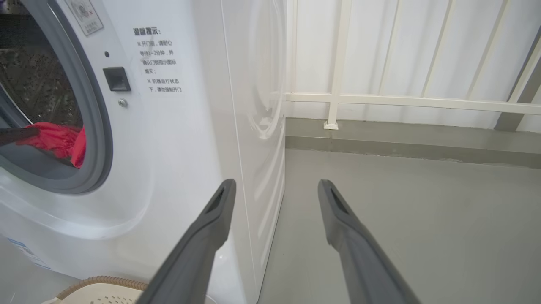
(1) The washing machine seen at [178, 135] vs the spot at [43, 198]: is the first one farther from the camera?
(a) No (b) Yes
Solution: a
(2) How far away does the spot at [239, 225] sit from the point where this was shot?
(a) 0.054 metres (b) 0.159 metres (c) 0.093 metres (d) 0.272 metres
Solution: d
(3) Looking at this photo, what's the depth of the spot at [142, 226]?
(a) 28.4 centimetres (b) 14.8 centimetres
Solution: a
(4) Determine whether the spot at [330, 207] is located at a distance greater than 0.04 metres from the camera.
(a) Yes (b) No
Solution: a
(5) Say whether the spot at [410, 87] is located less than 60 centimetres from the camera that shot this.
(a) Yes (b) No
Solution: b
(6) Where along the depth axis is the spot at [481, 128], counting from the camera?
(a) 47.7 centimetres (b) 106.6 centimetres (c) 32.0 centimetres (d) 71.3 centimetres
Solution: b
